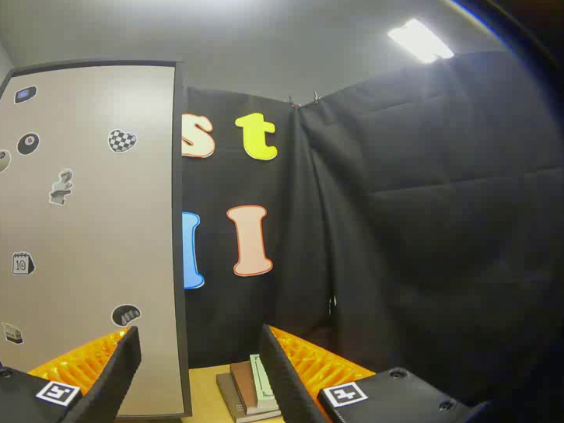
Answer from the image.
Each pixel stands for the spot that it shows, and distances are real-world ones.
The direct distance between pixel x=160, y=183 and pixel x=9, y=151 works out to 294 mm.
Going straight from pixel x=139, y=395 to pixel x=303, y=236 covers 857 mm.
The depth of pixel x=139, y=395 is 279 mm.
